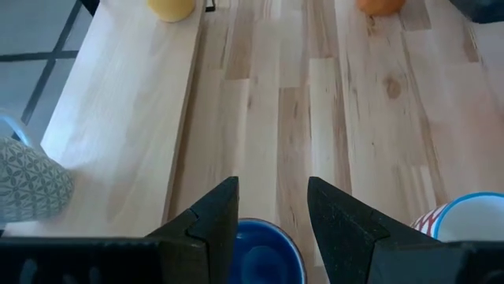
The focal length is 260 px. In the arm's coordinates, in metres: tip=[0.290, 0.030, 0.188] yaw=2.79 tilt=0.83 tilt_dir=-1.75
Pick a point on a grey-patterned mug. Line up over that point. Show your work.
Grey-patterned mug: pixel (35, 180)
Where the gripper would land: (296, 239)
Offset right in the image ≈ -0.248 m
Offset up in the image ≈ 0.049 m
Image right, in the arm's axes = (cos(yaw), sin(yaw)) = (cos(2.79), sin(2.79)) = (-0.939, 0.344)
Image up, in the arm's axes = (-sin(yaw), cos(yaw)) = (-0.344, -0.939)
Move = offset right × image right + offset up × image up = -0.248 × (-0.939, 0.344) + 0.049 × (-0.344, -0.939) = (0.216, -0.131) m
Target = tip + move = (0.290, 0.030) + (0.216, -0.131) = (0.506, -0.101) m
Length of the move = √(0.216² + (-0.131)²) = 0.253 m
Lined up already (within 0.02 m)? 0.253 ≥ 0.02, so no
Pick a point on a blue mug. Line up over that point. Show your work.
Blue mug: pixel (268, 263)
Where the gripper would land: (296, 239)
Offset right in the image ≈ -0.030 m
Offset up in the image ≈ -0.025 m
Image right, in the arm's axes = (cos(yaw), sin(yaw)) = (cos(2.79), sin(2.79)) = (-0.939, 0.344)
Image up, in the arm's axes = (-sin(yaw), cos(yaw)) = (-0.344, -0.939)
Move = offset right × image right + offset up × image up = -0.030 × (-0.939, 0.344) + (-0.025) × (-0.344, -0.939) = (0.037, 0.013) m
Target = tip + move = (0.290, 0.030) + (0.037, 0.013) = (0.327, 0.043) m
Length of the move = √(0.037² + 0.013²) = 0.039 m
Lined up already (within 0.02 m)? 0.039 ≥ 0.02, so no
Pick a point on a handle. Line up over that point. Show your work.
Handle: pixel (14, 122)
Where the gripper would land: (296, 239)
Offset right in the image ≈ -0.292 m
Offset up in the image ≈ 0.112 m
Image right, in the arm's axes = (cos(yaw), sin(yaw)) = (cos(2.79), sin(2.79)) = (-0.939, 0.344)
Image up, in the arm's axes = (-sin(yaw), cos(yaw)) = (-0.344, -0.939)
Move = offset right × image right + offset up × image up = -0.292 × (-0.939, 0.344) + 0.112 × (-0.344, -0.939) = (0.236, -0.206) m
Target = tip + move = (0.290, 0.030) + (0.236, -0.206) = (0.526, -0.176) m
Length of the move = √(0.236² + (-0.206)²) = 0.313 m
Lined up already (within 0.02 m)? 0.313 ≥ 0.02, so no
